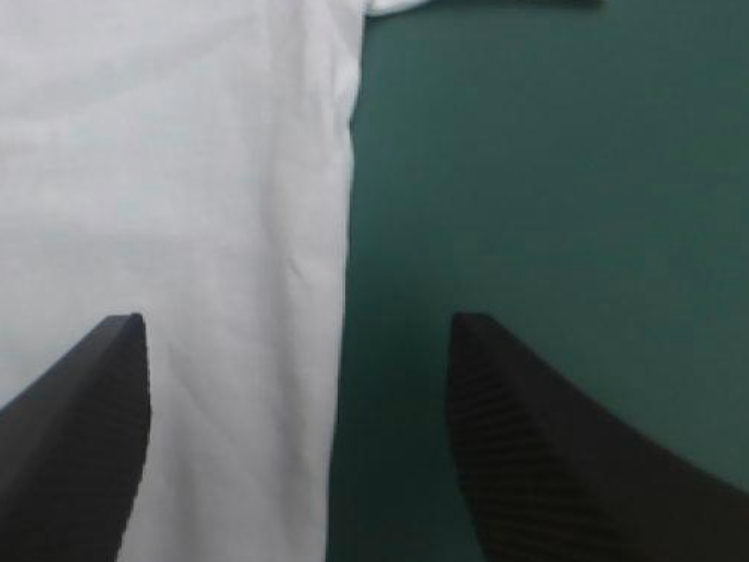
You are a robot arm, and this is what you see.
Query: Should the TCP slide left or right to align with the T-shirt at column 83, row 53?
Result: Left
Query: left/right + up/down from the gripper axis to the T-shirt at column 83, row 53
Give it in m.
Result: Left 0.050 m / up 0.037 m
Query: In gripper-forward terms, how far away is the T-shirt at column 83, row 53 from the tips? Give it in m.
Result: 0.074 m
